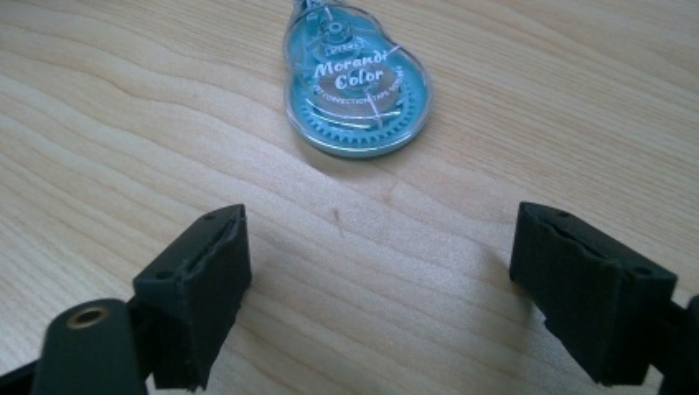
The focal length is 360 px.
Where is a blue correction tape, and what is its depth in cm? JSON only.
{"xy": [358, 86], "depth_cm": 11.9}
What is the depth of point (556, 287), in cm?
7.3
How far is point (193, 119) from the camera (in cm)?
13.3
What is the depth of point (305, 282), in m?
0.103
